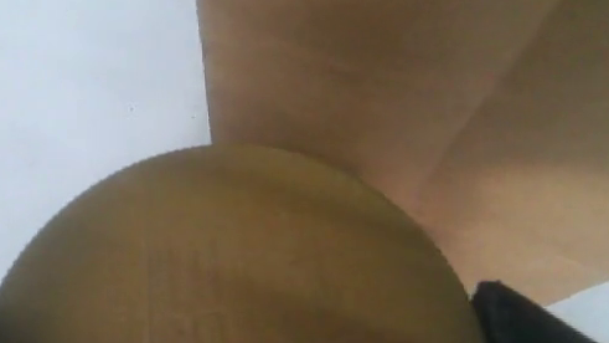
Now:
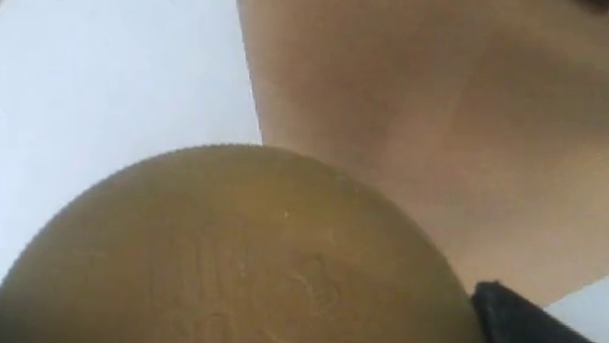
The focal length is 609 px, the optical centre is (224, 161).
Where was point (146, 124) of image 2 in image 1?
[15, 87]
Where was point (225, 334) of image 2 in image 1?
moved
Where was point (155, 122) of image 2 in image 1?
[27, 82]
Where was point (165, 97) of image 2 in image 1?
[38, 47]
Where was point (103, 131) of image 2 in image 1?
out of view
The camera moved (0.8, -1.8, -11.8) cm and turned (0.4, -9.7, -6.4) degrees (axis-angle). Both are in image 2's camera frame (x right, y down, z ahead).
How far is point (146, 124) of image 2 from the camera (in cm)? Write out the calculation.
In image 1: (15, 87)
Lens distortion: small
Without the rotation = (15, 87) rotated by (-0.4, 9.7, 6.4) degrees = (134, 78)
Parallax in y = 78 - 124 = -46 px
Pixels from centre = 78 - 161 = -83 px
Depth = (focal length * move down - pixels from centre * move ahead) / parallax = (609 * (-1.8) - (-83) * (-11.8)) / (-46) = (-1096.2 - 979.4) / (-46) = -2075.6 / (-46) = 45.1 cm
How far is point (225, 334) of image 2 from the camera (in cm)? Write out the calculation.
In image 1: it moved, so can't triangulate
Depth by eye ≈ 8.2 cm
